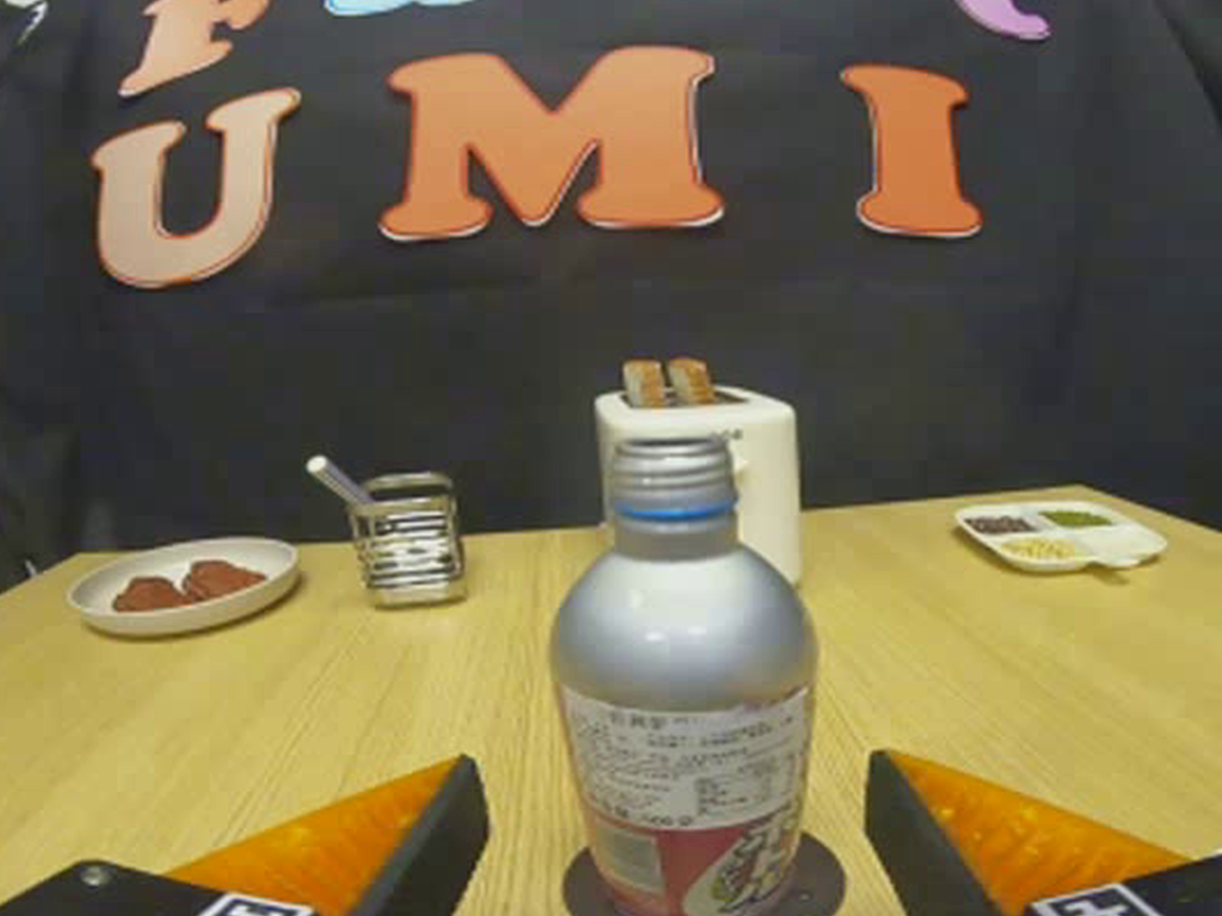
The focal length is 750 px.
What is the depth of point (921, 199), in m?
0.746
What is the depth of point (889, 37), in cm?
68.3
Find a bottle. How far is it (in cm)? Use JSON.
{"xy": [682, 663], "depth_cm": 16.3}
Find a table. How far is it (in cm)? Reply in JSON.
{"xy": [127, 733], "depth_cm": 31.7}
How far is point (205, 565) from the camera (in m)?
0.538
